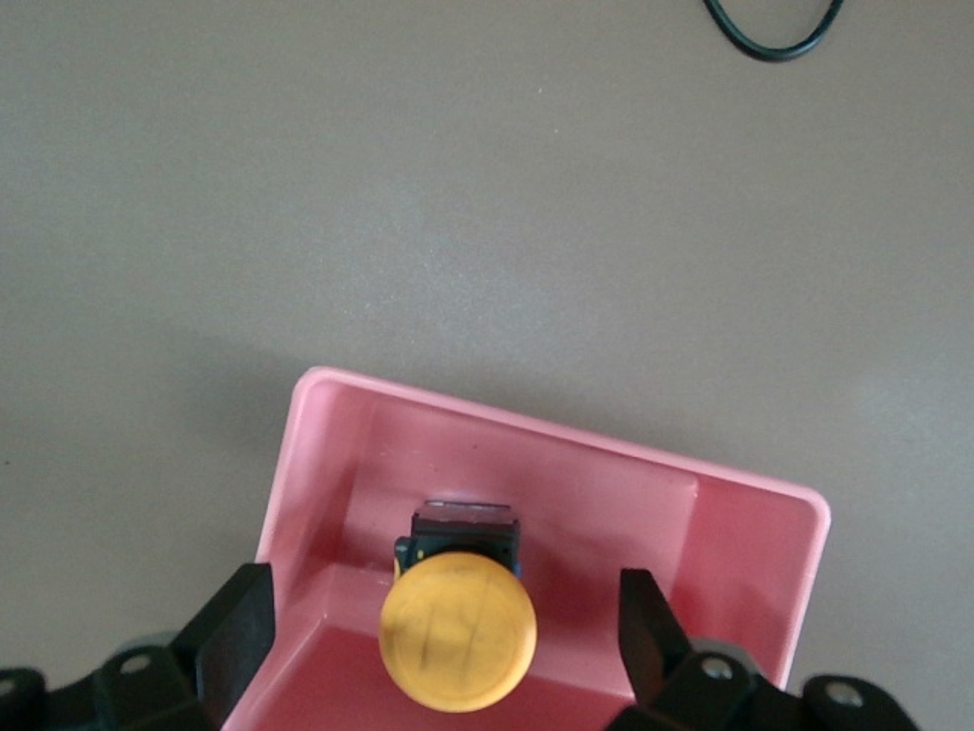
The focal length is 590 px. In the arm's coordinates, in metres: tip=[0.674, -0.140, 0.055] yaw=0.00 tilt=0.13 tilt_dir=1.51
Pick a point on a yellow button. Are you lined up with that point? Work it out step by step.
Yellow button: at (458, 625)
Where the gripper would land: (452, 582)
Offset right in the image ≈ 0.003 m
Offset up in the image ≈ -0.002 m
Image right, in the arm's axes = (cos(yaw), sin(yaw)) = (cos(0.00), sin(0.00)) = (1.000, 0.000)
Image up, in the arm's axes = (-sin(yaw), cos(yaw)) = (0.000, 1.000)
Move = offset right × image right + offset up × image up = 0.003 × (1.000, 0.000) + (-0.002) × (0.000, 1.000) = (0.003, -0.002) m
New position = tip + move = (0.674, -0.140) + (0.003, -0.002) = (0.677, -0.142) m
Length of the move = √(0.003² + (-0.002)²) = 0.004 m
Lined up (within 0.02 m)? 0.004 < 0.02, so yes
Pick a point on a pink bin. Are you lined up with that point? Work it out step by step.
Pink bin: at (728, 539)
Where the gripper would land: (452, 582)
Offset right in the image ≈ 0.091 m
Offset up in the image ≈ 0.002 m
Image right, in the arm's axes = (cos(yaw), sin(yaw)) = (cos(0.00), sin(0.00)) = (1.000, 0.000)
Image up, in the arm's axes = (-sin(yaw), cos(yaw)) = (0.000, 1.000)
Move = offset right × image right + offset up × image up = 0.091 × (1.000, 0.000) + 0.002 × (0.000, 1.000) = (0.091, 0.002) m
New position = tip + move = (0.674, -0.140) + (0.091, 0.002) = (0.765, -0.138) m
Length of the move = √(0.091² + 0.002²) = 0.091 m
Lined up (within 0.02 m)? 0.091 ≥ 0.02, so no
